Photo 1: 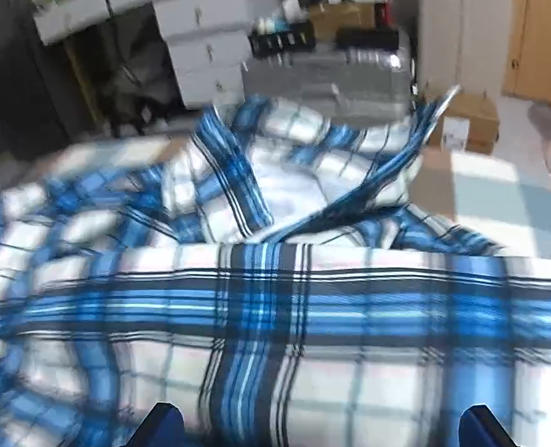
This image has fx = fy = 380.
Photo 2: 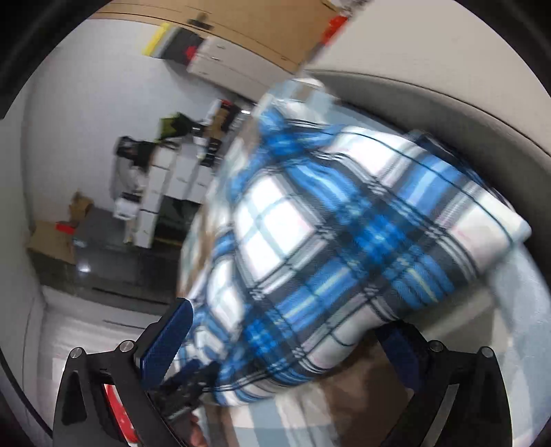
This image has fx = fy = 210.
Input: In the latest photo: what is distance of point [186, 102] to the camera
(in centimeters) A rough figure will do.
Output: 131 cm.
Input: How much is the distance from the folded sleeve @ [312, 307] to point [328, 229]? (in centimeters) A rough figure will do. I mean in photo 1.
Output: 8 cm.
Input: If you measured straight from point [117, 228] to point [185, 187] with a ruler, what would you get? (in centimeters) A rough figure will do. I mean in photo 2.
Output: 86 cm.
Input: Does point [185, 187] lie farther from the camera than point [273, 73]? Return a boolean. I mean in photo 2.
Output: True
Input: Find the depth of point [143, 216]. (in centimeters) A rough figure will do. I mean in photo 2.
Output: 138 cm.
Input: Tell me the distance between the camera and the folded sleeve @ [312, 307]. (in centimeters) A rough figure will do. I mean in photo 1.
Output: 16 cm.
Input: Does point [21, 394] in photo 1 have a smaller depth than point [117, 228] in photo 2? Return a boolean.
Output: True
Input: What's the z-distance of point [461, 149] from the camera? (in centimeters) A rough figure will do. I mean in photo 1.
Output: 101 cm.
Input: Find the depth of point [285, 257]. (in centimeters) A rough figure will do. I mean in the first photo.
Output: 18 cm.
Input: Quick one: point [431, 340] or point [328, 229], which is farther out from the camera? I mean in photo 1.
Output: Point [328, 229].
